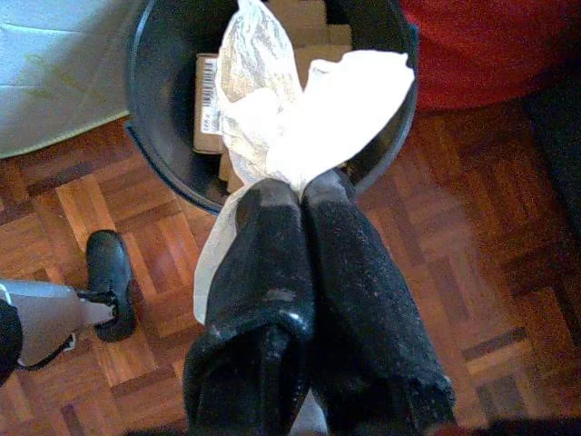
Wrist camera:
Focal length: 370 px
From where this photo was taken, how far away is the black bin located at (154, 126), in metres? A rough figure will do. -> approximately 0.39 meters
Check which of the surface at (355, 87) and the surface at (103, 19) is farther from the camera. -> the surface at (103, 19)
The black bin located at (154, 126) and the surface at (103, 19): distance, in metres? A rough figure will do. -> approximately 0.14 meters
